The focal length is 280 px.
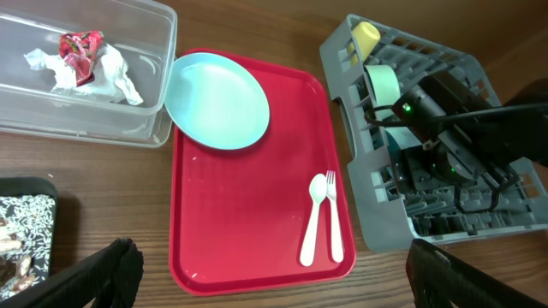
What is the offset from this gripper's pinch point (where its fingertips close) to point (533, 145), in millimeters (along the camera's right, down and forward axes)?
(233, -41, 151)

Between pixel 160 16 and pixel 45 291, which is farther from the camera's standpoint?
pixel 160 16

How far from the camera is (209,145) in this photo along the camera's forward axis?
1.400 feet

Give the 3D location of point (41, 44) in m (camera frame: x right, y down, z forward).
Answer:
(-0.337, -0.159, 0.397)

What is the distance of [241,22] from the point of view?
0.594m

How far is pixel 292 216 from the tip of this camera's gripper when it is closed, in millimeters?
370

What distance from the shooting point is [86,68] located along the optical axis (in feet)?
1.168

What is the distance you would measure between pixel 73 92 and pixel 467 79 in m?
0.934

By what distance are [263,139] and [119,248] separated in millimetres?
415

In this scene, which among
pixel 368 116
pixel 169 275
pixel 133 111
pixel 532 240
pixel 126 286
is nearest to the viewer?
pixel 126 286

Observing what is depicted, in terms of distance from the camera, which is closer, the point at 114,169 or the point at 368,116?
the point at 114,169

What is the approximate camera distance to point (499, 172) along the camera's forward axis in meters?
0.287

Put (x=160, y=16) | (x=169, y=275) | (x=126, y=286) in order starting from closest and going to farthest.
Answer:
(x=126, y=286) → (x=169, y=275) → (x=160, y=16)

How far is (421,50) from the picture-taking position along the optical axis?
73.4cm

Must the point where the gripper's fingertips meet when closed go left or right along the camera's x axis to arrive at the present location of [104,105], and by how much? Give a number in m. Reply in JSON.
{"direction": "left", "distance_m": 0.192}

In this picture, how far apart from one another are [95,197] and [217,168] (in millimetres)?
167

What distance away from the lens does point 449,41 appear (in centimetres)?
82.3

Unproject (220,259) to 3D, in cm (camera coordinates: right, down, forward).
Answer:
(-7.6, 14.7, 38.6)

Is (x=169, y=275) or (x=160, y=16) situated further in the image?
(x=160, y=16)

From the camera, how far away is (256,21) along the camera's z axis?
2.018 feet

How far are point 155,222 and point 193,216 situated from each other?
1.96 inches

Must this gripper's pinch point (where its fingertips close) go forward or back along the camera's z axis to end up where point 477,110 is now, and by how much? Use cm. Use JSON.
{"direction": "forward", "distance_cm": 17.8}

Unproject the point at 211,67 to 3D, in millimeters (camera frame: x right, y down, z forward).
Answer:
(-115, -156, 498)

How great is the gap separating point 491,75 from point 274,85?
2.579ft

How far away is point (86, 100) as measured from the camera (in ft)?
1.008

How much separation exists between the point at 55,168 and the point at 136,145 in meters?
0.099

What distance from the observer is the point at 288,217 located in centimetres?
45.3
